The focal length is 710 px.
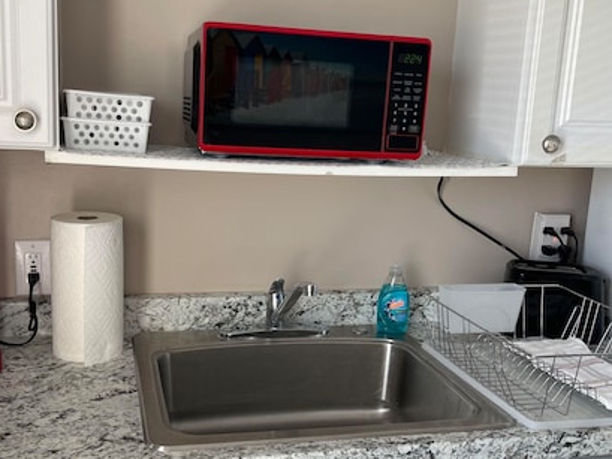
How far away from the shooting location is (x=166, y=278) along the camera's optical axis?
63.1 inches

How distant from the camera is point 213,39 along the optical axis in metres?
1.25

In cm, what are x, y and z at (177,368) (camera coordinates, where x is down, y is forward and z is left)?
(30, 150, 28)

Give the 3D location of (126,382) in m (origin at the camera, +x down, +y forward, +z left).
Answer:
(0.29, 1.33, 0.34)

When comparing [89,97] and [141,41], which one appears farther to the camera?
[141,41]

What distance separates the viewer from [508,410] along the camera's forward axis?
1.30 meters

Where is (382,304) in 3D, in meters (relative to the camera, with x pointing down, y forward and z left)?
(0.17, 1.65, -0.17)

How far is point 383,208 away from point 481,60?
398mm

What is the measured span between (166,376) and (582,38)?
1.07 m

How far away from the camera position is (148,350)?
1.48 m

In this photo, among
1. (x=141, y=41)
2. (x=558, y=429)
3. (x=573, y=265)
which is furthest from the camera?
(x=573, y=265)

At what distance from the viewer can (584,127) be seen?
4.78 ft

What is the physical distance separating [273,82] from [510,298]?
2.48ft

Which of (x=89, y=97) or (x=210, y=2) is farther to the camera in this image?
(x=210, y=2)

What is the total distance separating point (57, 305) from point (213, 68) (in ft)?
1.87

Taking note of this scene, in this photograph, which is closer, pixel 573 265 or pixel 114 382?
pixel 114 382

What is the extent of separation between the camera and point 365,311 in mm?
1719

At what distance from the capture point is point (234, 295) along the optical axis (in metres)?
1.63

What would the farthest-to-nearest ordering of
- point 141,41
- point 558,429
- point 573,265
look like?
point 573,265
point 141,41
point 558,429

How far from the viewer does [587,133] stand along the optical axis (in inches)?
57.4

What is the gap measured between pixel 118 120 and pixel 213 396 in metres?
0.64

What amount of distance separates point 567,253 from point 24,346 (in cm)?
132

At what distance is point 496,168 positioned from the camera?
1436mm
